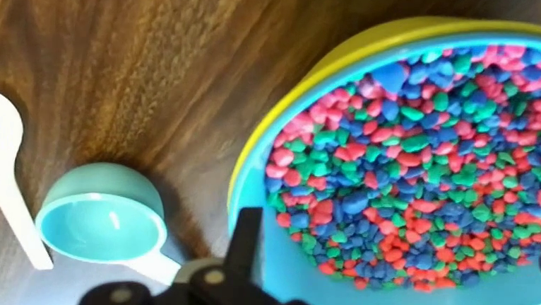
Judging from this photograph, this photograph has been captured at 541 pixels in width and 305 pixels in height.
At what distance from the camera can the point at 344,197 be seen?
9.63 inches

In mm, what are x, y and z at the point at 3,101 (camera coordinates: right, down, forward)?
(-122, -23, 248)

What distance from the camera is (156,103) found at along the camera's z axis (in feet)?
0.852

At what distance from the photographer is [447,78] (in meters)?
0.196

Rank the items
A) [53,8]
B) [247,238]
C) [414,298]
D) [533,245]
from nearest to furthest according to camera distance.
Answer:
1. [247,238]
2. [53,8]
3. [533,245]
4. [414,298]

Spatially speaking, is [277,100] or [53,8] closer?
[53,8]

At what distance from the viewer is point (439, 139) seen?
0.704 ft

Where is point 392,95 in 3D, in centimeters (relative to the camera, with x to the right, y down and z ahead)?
(4.7, -2.2, 19.8)

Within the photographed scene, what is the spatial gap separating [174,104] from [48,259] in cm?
14.9

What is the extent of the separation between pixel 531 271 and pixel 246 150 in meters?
0.165

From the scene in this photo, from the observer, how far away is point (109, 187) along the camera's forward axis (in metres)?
0.252

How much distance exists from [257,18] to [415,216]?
0.392 ft

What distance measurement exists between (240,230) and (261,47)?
0.402 ft

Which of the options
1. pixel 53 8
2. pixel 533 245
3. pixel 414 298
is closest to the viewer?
pixel 53 8

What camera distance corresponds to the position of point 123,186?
25.6 centimetres

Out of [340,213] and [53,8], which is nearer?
[53,8]

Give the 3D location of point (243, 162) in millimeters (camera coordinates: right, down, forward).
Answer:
(-10, 4, 193)

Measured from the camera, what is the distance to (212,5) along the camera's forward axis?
0.226 meters

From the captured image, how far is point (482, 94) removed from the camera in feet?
0.664

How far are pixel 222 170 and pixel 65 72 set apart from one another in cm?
9.2

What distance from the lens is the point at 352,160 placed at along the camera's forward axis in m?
0.224

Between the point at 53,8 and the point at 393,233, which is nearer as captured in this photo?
the point at 53,8

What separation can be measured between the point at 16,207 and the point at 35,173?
0.076 ft
